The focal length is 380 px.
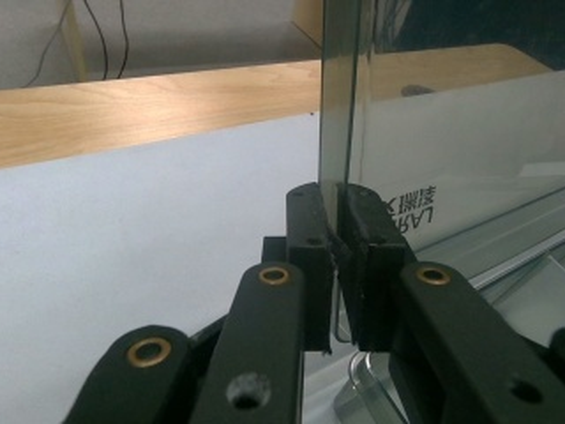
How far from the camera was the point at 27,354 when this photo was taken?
0.132 meters

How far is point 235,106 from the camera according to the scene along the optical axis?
0.963 feet

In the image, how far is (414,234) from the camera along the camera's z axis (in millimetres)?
168

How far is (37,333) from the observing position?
13.7 centimetres

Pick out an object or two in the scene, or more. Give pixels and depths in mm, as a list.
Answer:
- lid [488, 113]: 161 mm

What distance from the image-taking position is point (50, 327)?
139 mm

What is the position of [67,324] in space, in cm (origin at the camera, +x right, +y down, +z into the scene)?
(-7.9, 4.1, 14.1)

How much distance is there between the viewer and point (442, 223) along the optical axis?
0.173 meters

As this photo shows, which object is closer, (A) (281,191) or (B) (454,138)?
(B) (454,138)

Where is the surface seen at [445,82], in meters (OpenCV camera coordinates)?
(0.058, -0.046, 0.134)

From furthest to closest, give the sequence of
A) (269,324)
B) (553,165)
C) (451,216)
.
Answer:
(553,165) → (451,216) → (269,324)

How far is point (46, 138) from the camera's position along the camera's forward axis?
0.764 feet

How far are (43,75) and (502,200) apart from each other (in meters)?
1.625

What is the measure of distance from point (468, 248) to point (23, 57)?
175.6 centimetres

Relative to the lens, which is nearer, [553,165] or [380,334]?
[380,334]

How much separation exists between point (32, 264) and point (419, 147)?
0.157 metres

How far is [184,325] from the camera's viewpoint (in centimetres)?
14.8

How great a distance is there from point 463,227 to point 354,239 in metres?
0.116
